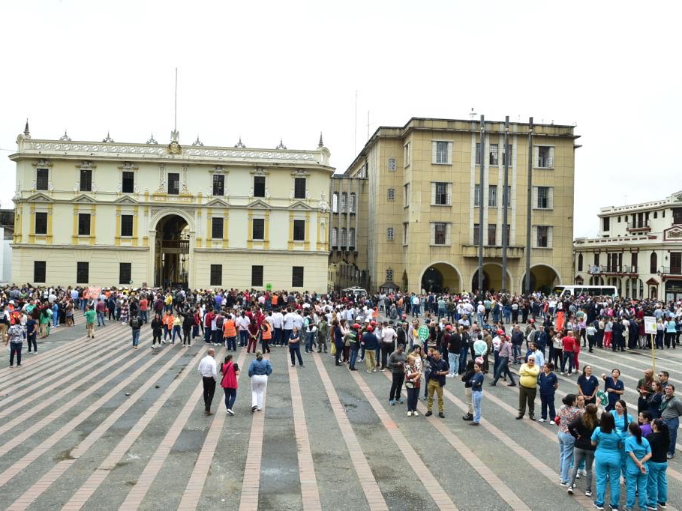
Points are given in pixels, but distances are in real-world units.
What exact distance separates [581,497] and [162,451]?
722 centimetres

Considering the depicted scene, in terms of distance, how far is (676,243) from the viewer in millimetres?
57604

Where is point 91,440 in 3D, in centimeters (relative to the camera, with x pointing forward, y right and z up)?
(1100, -488, -363)

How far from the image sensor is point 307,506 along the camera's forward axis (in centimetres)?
833

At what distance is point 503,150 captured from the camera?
48.2 m

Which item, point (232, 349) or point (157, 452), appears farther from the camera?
point (232, 349)

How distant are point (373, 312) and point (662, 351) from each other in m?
12.3

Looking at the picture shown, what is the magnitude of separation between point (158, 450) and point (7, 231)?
71309 mm

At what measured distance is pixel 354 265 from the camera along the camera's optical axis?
55.9 m

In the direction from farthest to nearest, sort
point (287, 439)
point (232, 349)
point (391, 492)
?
point (232, 349) → point (287, 439) → point (391, 492)

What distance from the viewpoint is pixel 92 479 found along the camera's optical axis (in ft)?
30.0

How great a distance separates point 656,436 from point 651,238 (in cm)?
5888

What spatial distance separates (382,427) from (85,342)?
1564 centimetres

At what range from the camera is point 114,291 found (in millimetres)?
33227

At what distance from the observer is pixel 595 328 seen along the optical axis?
79.6 ft

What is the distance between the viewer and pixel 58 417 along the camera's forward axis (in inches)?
491

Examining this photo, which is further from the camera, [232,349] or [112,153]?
[112,153]

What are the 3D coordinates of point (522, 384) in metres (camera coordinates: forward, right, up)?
(13.01, 4.11, -2.93)

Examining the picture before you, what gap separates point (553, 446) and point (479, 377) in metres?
1.98

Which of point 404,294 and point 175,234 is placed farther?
point 175,234

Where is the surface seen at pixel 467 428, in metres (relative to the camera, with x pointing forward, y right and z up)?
(12.56, 2.76, -3.79)

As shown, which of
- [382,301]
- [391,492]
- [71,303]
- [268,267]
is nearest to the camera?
[391,492]

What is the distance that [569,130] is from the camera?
49019 mm
